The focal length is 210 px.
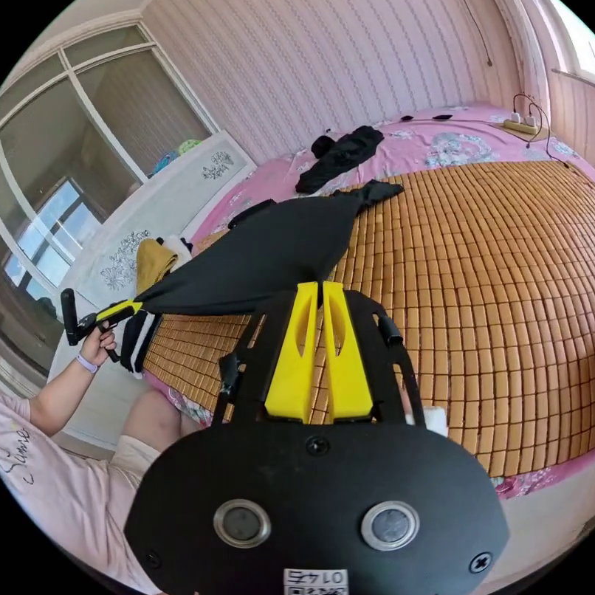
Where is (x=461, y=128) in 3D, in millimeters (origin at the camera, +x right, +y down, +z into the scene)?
(723, -752, 547)

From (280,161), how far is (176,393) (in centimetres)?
158.7

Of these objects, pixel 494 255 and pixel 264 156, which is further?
pixel 264 156

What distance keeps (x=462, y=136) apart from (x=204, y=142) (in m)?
1.68

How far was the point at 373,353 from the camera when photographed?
0.243ft

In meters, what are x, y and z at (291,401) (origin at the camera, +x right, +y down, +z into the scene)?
(-0.002, 0.034, 0.063)

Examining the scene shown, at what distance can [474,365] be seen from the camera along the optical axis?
0.698 ft

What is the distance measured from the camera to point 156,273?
0.71 metres

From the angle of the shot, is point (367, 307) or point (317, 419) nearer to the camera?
point (367, 307)

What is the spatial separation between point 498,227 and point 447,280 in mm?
190

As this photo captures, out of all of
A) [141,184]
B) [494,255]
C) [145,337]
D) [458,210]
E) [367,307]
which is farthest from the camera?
[141,184]

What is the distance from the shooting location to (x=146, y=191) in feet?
3.18

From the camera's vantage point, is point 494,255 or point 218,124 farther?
point 218,124

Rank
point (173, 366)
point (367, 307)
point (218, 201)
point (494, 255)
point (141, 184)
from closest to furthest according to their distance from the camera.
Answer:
point (367, 307)
point (494, 255)
point (173, 366)
point (141, 184)
point (218, 201)

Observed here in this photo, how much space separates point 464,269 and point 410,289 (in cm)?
10.9

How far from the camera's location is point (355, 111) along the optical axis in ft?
3.49

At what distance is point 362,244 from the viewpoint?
1.496ft

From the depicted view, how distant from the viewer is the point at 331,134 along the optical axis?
1.19m

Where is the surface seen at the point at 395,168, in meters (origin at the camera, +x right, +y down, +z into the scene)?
(0.335, -0.445, 0.585)

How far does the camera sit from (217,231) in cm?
106.7

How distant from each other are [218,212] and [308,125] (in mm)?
951

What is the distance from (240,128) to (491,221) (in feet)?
6.21

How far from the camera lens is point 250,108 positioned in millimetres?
1214
